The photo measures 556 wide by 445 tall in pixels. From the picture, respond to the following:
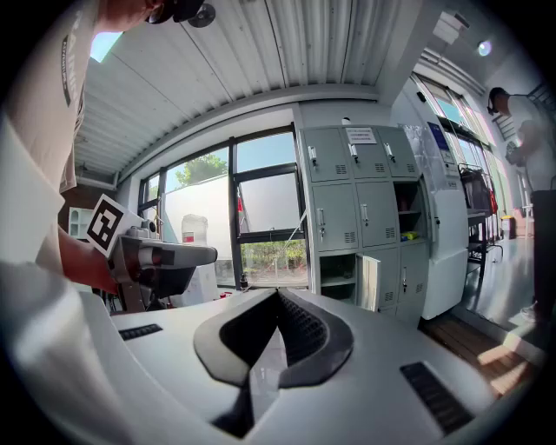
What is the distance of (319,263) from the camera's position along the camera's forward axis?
0.793 m

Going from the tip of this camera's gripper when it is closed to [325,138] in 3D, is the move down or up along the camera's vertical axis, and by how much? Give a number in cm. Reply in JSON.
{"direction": "up", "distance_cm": 65.6}

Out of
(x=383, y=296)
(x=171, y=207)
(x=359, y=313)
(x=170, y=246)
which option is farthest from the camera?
(x=171, y=207)

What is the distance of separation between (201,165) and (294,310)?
2436 millimetres

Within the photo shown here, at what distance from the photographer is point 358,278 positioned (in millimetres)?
732

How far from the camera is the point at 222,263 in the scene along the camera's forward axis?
5.536ft

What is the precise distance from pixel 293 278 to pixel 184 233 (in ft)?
4.397

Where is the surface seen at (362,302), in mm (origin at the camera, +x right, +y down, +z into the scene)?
(513, 483, 654)

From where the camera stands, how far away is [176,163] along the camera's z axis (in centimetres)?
198.6

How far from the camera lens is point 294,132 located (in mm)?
1555

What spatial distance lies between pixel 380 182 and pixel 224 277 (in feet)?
6.561

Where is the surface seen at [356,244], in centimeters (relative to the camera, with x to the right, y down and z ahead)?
(49.0, 13.6, 75.2)

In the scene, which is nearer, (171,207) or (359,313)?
(359,313)

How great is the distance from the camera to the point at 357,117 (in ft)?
3.951

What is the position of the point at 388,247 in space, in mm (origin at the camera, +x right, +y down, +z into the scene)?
(720, 158, 708)

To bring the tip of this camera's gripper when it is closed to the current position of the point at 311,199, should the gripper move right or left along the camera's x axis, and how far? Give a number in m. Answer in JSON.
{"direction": "right", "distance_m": 0.215}

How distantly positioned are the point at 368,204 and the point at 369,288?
505 millimetres

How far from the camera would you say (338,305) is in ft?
0.239

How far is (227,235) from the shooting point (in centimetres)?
170.5

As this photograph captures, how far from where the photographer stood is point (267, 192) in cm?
167.4

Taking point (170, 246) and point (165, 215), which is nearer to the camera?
point (170, 246)

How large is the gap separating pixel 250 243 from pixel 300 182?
995 mm

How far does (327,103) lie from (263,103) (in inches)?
31.86

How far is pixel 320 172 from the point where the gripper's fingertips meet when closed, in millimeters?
854

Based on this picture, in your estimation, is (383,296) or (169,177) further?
(169,177)

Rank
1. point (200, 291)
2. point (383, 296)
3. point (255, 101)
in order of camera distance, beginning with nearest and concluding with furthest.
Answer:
point (383, 296)
point (200, 291)
point (255, 101)

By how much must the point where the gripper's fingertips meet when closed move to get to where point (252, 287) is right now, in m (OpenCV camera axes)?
(-0.332, 0.770, 1.467)
